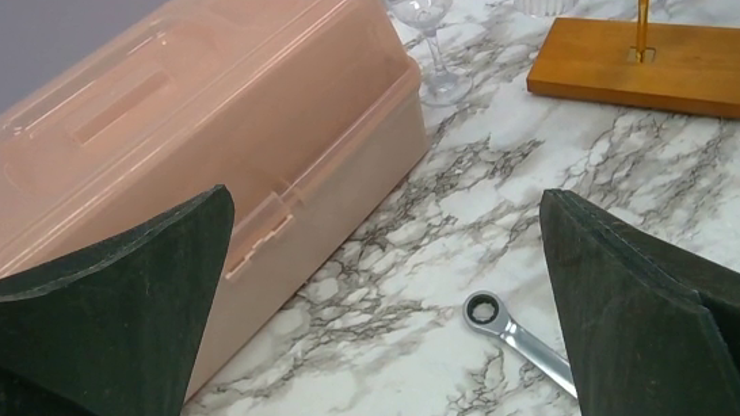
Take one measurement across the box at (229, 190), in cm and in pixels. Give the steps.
Physical size ≈ 26.5 cm
Opposite edges: (93, 54), (311, 273)
Size in the image = √((311 - 93)² + (273 - 54)²) = 309 px
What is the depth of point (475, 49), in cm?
66.5
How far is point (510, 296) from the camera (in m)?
0.439
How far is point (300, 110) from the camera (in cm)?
41.0
